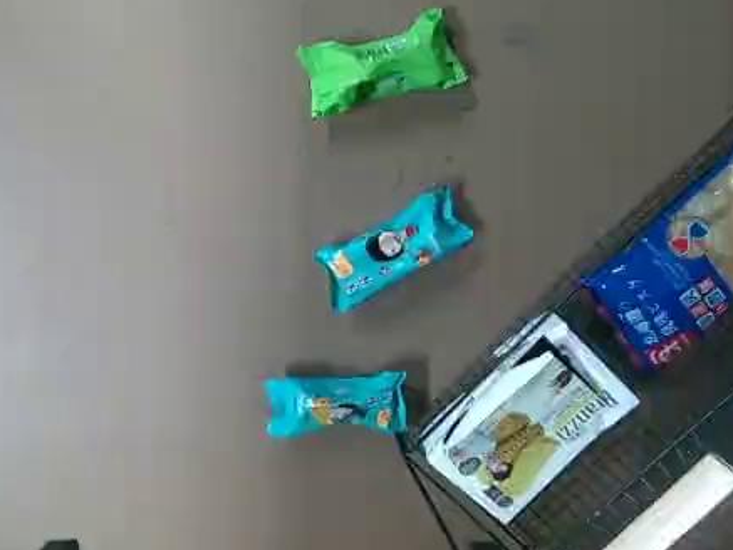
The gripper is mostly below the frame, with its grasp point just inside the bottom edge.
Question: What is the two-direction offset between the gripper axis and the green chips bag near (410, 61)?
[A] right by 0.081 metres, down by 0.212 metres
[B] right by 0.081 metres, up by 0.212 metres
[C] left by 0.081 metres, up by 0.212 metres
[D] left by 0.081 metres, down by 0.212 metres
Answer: B

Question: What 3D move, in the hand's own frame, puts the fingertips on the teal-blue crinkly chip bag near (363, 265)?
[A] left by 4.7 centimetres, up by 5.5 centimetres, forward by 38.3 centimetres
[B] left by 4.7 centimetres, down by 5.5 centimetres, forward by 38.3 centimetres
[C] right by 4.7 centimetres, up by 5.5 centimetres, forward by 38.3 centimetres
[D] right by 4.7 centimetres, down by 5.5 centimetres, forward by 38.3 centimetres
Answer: C

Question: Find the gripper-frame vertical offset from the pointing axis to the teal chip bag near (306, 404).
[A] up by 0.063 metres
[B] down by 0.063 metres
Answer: B

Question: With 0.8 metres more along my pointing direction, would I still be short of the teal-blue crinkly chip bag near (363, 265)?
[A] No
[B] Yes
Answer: A

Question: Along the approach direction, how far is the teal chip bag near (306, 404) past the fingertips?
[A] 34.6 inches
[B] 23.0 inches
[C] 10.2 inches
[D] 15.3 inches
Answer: D

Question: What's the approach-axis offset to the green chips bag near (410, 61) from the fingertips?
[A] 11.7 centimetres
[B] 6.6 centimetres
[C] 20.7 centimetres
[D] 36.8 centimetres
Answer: D

